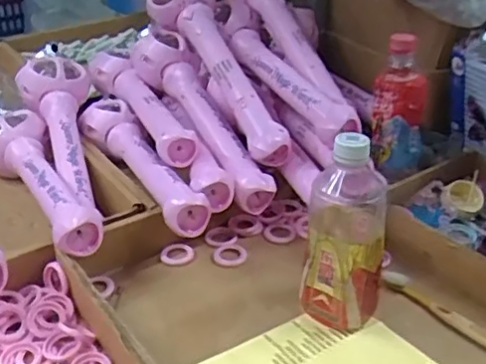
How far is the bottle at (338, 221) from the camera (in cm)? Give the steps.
Opposite edges: (356, 132), (335, 329)
Physical size ≈ 18.5 cm
Size in pixels = √((356 − 335)² + (329 − 132)²) = 198 px
Focal length ≈ 610 px
Distance from the camera = focal length × physical size / size in pixels = 610 × 18.5 / 198 = 57.0 cm
